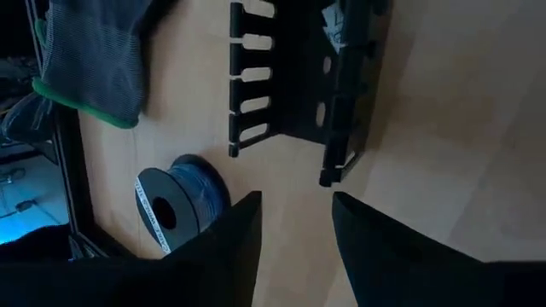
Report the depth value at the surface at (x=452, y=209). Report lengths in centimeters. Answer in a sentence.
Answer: In this image, the depth of the surface at (x=452, y=209) is roughly 12.6cm.
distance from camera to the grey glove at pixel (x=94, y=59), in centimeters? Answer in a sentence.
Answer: The grey glove at pixel (x=94, y=59) is at a depth of 20.4cm.
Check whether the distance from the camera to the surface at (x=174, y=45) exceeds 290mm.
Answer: Nope
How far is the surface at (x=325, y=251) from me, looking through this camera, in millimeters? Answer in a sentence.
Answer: Measured from the camera, the surface at (x=325, y=251) is 173mm away.
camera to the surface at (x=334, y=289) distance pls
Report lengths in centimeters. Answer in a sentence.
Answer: Seen from the camera, the surface at (x=334, y=289) lies at a depth of 17.7cm.
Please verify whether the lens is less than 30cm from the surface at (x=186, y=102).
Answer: Yep
